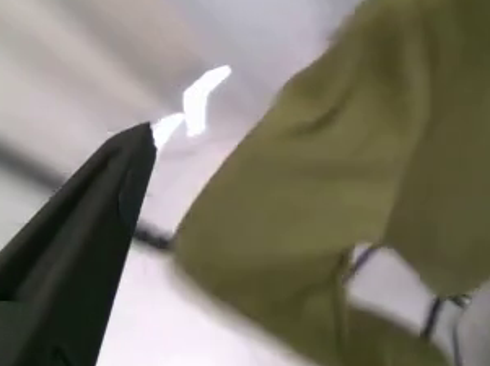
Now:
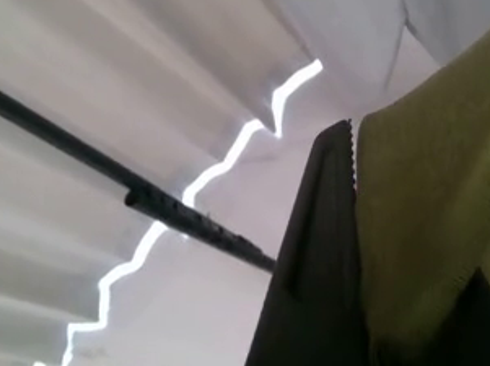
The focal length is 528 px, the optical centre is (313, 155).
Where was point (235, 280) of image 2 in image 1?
[155, 277]
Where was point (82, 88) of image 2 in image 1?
out of view
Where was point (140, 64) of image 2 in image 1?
[50, 59]
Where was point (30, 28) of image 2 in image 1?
out of view
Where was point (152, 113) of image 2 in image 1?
[63, 109]
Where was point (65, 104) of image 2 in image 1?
out of view
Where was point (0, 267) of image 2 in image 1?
out of view
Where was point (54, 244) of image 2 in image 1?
out of view
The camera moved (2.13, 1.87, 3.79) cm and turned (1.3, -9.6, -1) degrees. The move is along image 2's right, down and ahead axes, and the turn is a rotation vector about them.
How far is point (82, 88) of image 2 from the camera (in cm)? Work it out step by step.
Match in image 1: out of view, so can't triangulate
Estimated depth ≈ 124.9 cm
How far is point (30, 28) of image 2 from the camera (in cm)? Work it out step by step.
Match in image 1: out of view, so can't triangulate
Estimated depth ≈ 111.1 cm
